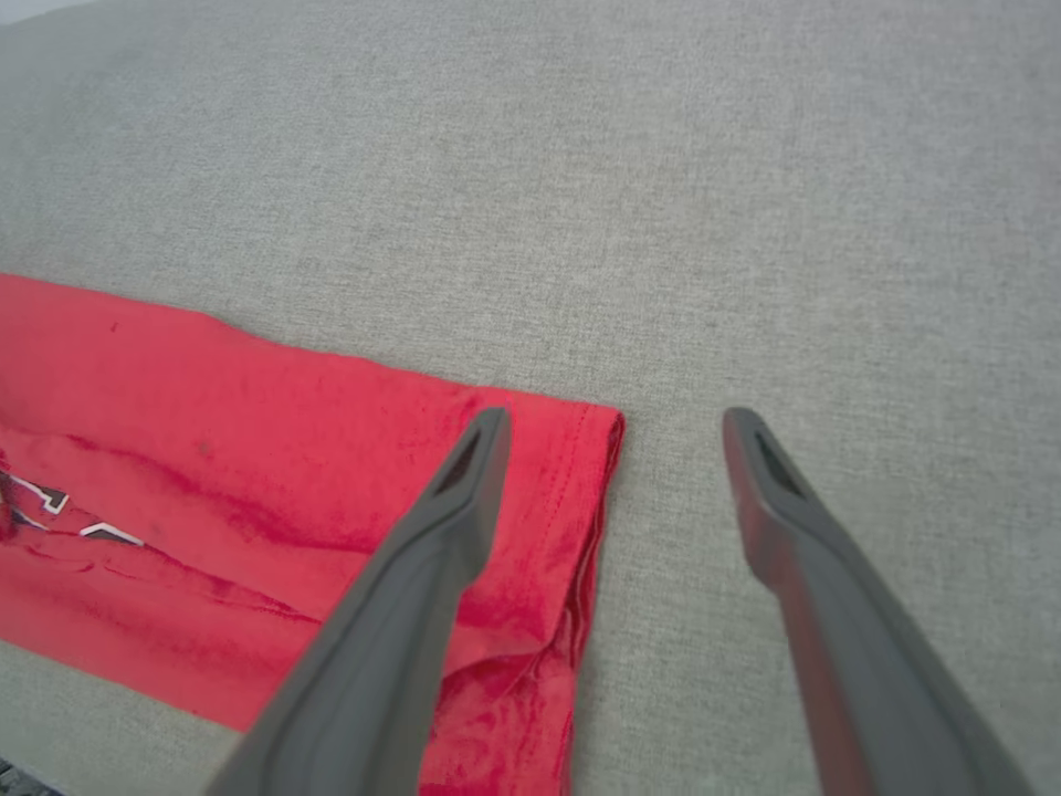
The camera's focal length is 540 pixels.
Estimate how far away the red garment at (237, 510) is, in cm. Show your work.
Actual size: about 14.0 cm
Edges: (190, 710), (277, 345)
Size in pixels = sqrt((277 - 190)^2 + (710 - 345)^2) = 375 px
Depth = focal length * actual size / size in pixels = 540 * 14.0 / 375 = 20.2 cm
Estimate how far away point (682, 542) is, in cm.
17.8
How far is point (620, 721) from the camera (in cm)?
17.0
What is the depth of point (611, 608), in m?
0.18
